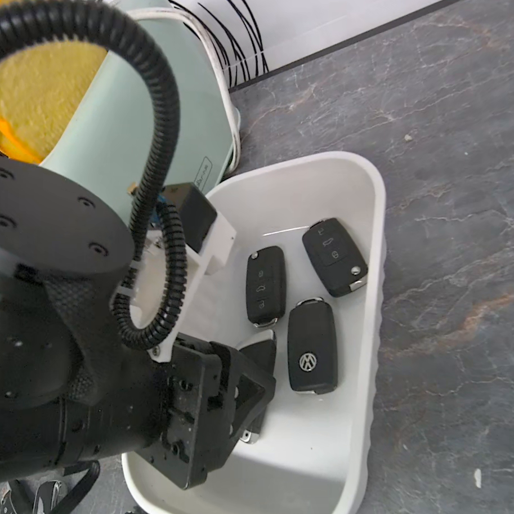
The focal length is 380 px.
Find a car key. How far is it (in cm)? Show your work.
Location: (335, 257)
Edge pixels: (314, 268), (355, 245)
Size in pixels = sqrt((355 - 314)^2 + (268 - 245)^2) = 47 px
Physical size: about 3.4 cm
Depth = focal length * physical size / size in pixels = 380 * 3.4 / 47 = 27.5 cm
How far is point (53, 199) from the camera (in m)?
0.124
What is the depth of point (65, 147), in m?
0.291
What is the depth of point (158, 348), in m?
0.219
